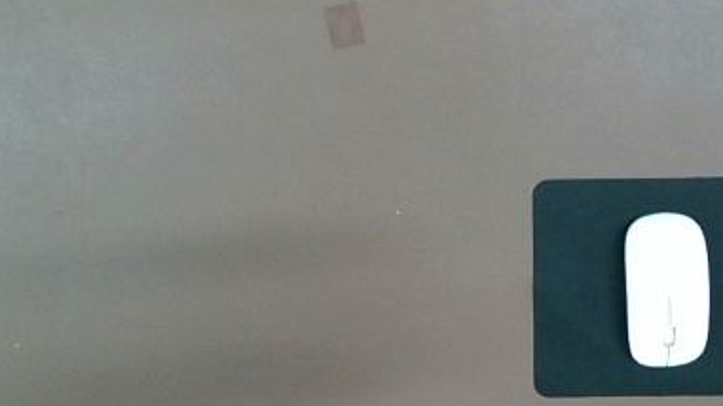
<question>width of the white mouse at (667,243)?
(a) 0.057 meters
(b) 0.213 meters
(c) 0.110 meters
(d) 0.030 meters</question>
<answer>a</answer>
